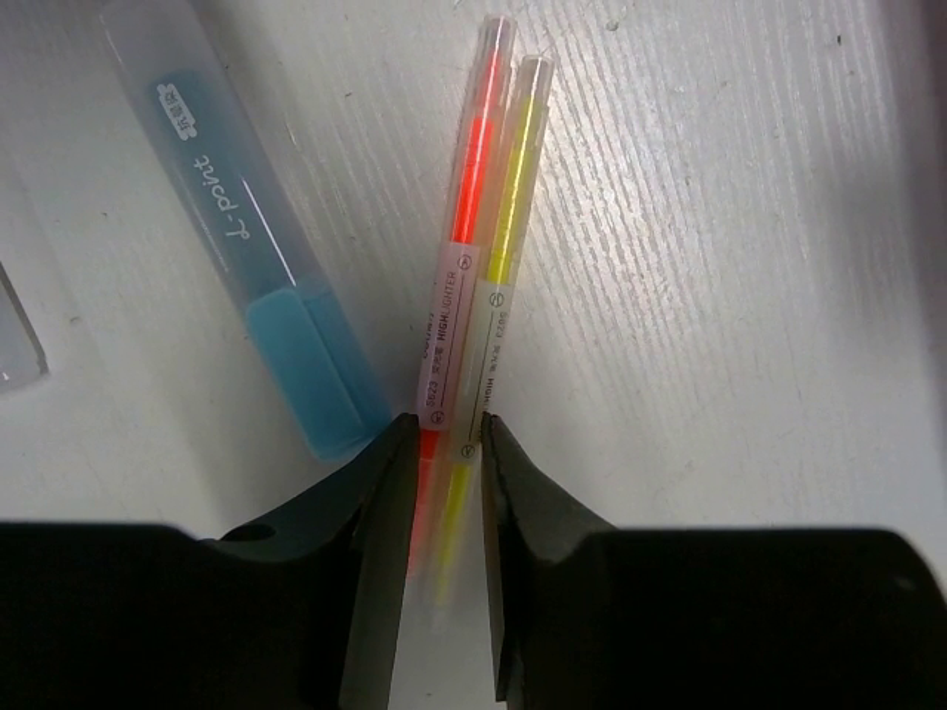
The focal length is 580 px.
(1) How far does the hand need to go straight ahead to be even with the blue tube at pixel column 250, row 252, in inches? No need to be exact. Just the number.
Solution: 1
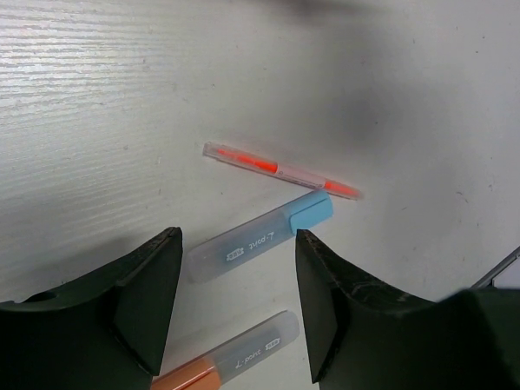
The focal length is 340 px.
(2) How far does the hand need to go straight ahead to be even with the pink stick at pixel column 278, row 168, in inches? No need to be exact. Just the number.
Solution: 3
